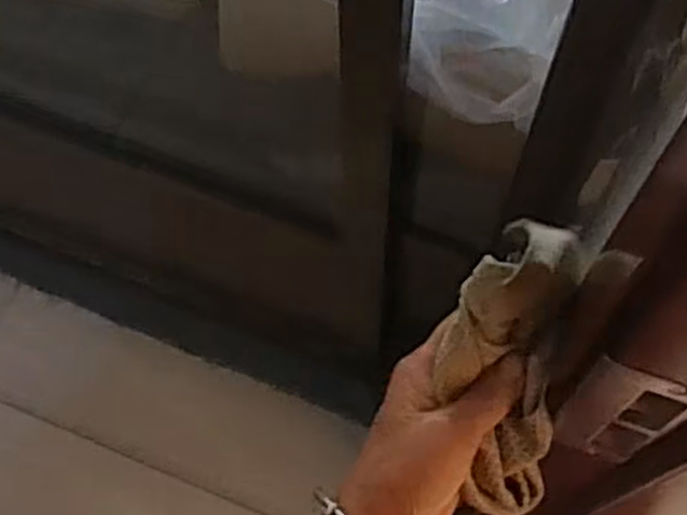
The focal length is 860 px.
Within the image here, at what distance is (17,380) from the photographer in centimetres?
144.5

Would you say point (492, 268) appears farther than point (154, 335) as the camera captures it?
No

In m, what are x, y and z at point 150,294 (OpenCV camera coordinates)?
(-0.340, 0.066, 1.541)

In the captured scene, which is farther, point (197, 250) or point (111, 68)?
point (197, 250)

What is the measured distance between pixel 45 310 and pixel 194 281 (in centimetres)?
24.6

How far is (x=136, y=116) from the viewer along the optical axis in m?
1.397

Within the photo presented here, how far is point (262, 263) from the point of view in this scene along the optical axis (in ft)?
4.588

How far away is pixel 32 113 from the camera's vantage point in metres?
1.409

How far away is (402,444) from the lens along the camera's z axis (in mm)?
400

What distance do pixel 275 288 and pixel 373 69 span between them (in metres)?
0.828

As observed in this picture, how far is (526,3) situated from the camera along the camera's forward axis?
2.244 feet

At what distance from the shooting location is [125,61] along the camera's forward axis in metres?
1.247

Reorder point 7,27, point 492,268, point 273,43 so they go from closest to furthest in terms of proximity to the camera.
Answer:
1. point 492,268
2. point 273,43
3. point 7,27

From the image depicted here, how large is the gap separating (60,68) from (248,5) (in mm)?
602

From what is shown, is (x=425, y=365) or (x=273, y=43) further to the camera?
(x=273, y=43)

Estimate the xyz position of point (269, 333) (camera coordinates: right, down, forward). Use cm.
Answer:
(-12.3, 12.7, 144.4)

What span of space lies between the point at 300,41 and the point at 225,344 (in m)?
0.764

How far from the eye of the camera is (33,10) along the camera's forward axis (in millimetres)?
1224

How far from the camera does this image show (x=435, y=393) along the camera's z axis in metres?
0.420

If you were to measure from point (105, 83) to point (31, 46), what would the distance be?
0.113 m

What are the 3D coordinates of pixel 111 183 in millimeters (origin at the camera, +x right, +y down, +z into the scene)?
(-388, -124, 1464)

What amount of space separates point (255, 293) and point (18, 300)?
1.295 feet

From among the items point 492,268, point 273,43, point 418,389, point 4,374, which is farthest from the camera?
point 4,374
